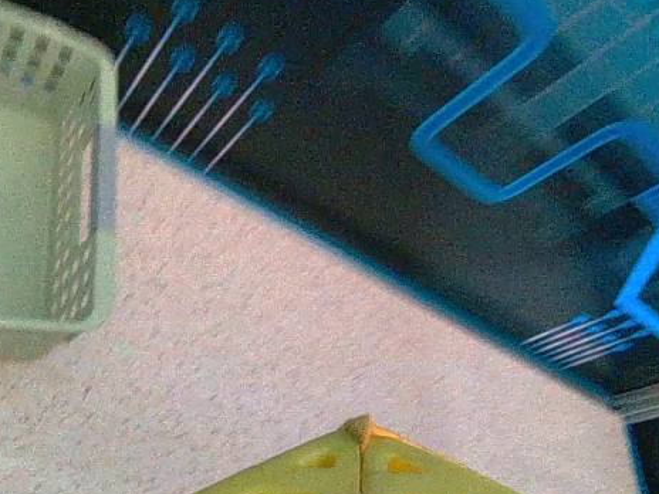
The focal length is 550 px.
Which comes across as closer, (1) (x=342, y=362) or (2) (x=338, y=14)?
(2) (x=338, y=14)

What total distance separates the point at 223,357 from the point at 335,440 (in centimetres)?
36.9

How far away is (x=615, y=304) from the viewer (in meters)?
0.68

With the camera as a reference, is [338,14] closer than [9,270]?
No

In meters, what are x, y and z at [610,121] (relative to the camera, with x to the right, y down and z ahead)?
(0.235, -0.105, 0.455)

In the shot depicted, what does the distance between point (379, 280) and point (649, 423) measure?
1.910 feet

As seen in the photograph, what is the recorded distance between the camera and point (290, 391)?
46.7 cm

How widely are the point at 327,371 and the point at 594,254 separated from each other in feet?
1.07

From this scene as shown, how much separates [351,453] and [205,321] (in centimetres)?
37.9

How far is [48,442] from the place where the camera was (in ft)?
1.10

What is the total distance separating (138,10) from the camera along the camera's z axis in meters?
0.41

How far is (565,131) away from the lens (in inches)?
18.41

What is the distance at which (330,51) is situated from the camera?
1.386 ft

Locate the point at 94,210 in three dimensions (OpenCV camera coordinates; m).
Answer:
(-0.140, -0.021, 0.337)

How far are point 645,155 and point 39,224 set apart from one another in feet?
1.63

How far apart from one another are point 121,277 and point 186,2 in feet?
0.67

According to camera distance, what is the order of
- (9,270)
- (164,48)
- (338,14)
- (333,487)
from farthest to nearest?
(164,48) → (338,14) → (9,270) → (333,487)

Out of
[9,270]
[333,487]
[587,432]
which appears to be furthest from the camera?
[587,432]

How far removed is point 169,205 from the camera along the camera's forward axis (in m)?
0.47

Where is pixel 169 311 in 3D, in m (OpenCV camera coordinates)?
(-0.122, 0.050, 0.427)

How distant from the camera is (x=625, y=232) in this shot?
0.56m

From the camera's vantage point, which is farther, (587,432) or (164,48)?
(587,432)

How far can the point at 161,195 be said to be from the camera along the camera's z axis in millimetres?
470
